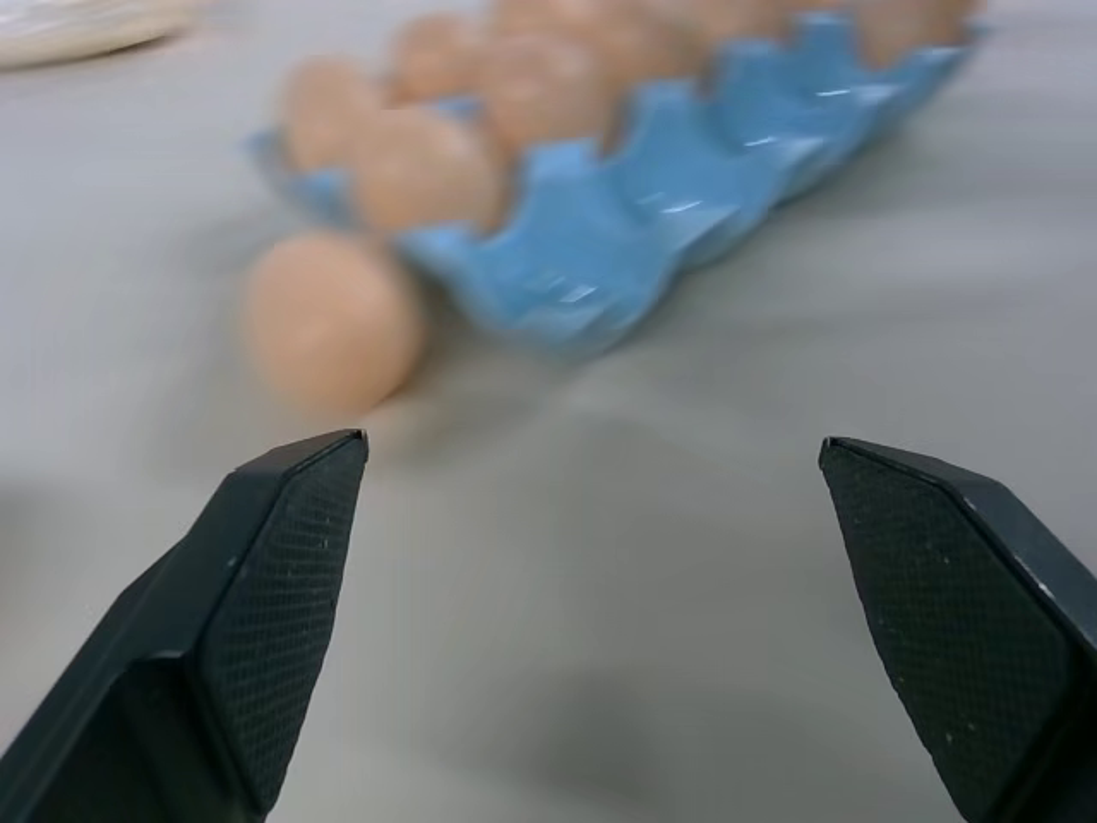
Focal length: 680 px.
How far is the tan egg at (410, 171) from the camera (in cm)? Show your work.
Actual size ≈ 3.9 cm
Edges: (352, 171), (504, 171)
Size in pixels = 504 - 352 = 152 px
Depth = focal length * actual size / size in pixels = 680 * 3.9 / 152 = 17.4 cm
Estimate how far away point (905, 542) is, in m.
0.080
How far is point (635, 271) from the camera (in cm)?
17.5
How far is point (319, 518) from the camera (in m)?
0.083
